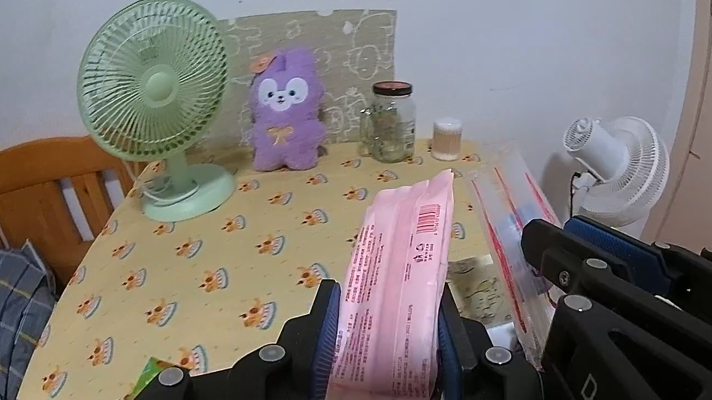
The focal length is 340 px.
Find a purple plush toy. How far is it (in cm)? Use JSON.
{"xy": [284, 115], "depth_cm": 54.9}
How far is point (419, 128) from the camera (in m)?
0.722
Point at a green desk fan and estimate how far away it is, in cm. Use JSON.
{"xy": [157, 104], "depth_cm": 32.9}
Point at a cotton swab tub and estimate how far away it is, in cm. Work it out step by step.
Position in the image: (448, 140)
Edge pixels: (444, 161), (447, 120)
Apparent span = √((447 - 444)² + (161 - 120)²) = 41 px
Actual span ≈ 8.0 cm
Depth = focal length · actual span / apparent span = 340 · 8.0 / 41 = 66.3 cm
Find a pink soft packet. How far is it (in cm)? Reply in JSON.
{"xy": [400, 291], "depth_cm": 10.6}
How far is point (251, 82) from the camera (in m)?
0.600
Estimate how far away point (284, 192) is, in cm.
52.5
